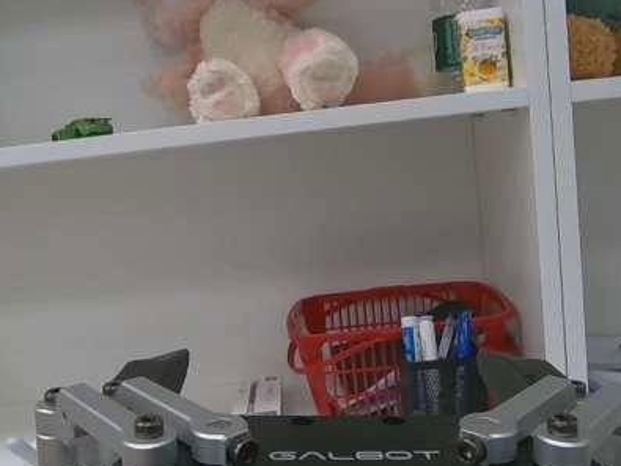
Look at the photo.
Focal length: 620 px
Q: Is the surface at [244, 30] in front of the surface at [187, 328], as seen from the camera?
A: Yes
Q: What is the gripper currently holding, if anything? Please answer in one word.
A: Nothing
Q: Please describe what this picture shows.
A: A robot gripper is positioned in front of white shelves that hold a plush toy, a small green object, a yellow and white package, a red plastic basket and a dark holder containing pens.
Q: Is the surface at [409, 236] located more distant from the camera compared to the surface at [577, 310]?
A: Yes
Q: Distance of the surface at [65, 27] from the lens in millimeters? Digits only.
A: 797
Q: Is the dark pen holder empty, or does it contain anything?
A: It contains several pens or markers.
Q: How much distance separates the camera from the point at pixel [458, 3] in millimeters? Digits only.
A: 638
